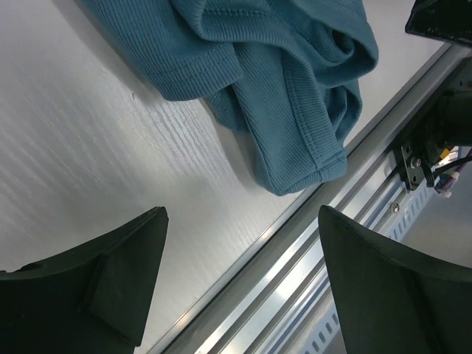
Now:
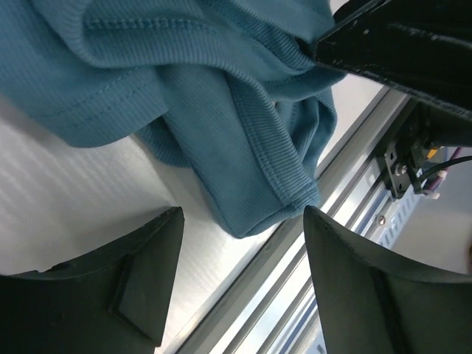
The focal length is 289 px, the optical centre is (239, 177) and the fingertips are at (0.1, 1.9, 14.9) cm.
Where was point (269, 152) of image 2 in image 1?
[309, 122]
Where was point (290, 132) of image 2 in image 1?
[326, 108]
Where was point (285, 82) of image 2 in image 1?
[321, 71]
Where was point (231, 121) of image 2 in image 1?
[281, 95]
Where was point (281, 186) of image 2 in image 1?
[316, 151]
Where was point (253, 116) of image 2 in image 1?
[299, 92]
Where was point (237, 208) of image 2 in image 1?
[279, 167]
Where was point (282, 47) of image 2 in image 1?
[322, 42]
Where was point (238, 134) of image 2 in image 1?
[285, 106]
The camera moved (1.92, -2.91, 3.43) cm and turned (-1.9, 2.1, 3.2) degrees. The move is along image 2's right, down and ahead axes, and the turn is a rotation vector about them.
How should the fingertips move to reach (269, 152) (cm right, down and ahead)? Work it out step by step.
Same point in image 1: (309, 122)
Lens distortion: small
Corrected for the turn = (309, 122) rotated by (1.9, -2.1, -3.2) degrees = (295, 109)
Disparity in y = 109 − 152 = -43 px
Pixels from centre = 109 − 177 = -68 px
Depth = (focal length × move down − pixels from centre × move ahead) / disparity = (289 × (-2.91) − (-68) × 3.43) / (-43) = (-840.99 − (-233.24)) / (-43) = -607.75 / (-43) = 14.1 cm
Right of the camera = (x − centre x) × depth / focal length = (269 − 239) × 14.1 / 289 = 1.5 cm
Down from the camera = (y − centre y) × depth / focal length = (152 − 177) × 14.1 / 289 = -1.2 cm
Offset = (right, down, depth) − fingertips = (1.5, -1.2, 14.1) − (0.1, 1.9, 14.9) = (1.4, -3.1, -0.8) cm
Would the fingertips close on that exact spot? no
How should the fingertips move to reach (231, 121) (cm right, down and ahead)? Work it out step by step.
Same point in image 1: (281, 95)
Lens distortion: small
Corrected for the turn = (281, 95) rotated by (1.9, -2.1, -3.2) degrees = (266, 83)
Disparity in y = 83 − 121 = -38 px
Pixels from centre = 83 − 177 = -94 px
Depth = (focal length × move down − pixels from centre × move ahead) / disparity = (289 × (-2.91) − (-94) × 3.43) / (-38) = (-840.99 − (-322.42)) / (-38) = -518.57 / (-38) = 13.6 cm
Right of the camera = (x − centre x) × depth / focal length = (231 − 239) × 13.6 / 289 = -0.4 cm
Down from the camera = (y − centre y) × depth / focal length = (121 − 177) × 13.6 / 289 = -2.6 cm
Offset = (right, down, depth) − fingertips = (-0.4, -2.6, 13.6) − (0.1, 1.9, 14.9) = (-0.5, -4.5, -1.3) cm
Would the fingertips close on that exact spot? no
